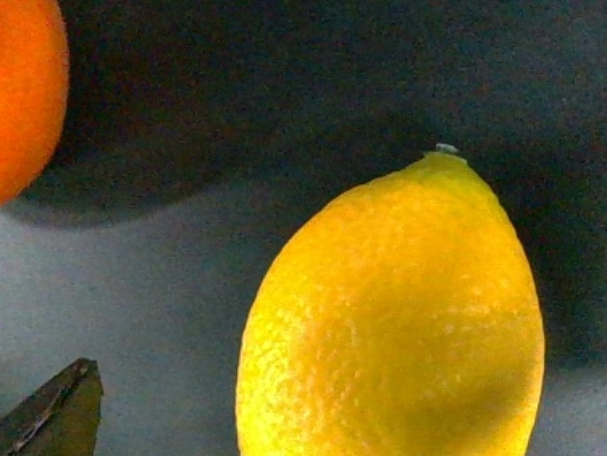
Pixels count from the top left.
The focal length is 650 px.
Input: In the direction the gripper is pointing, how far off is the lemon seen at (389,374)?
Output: 5mm.
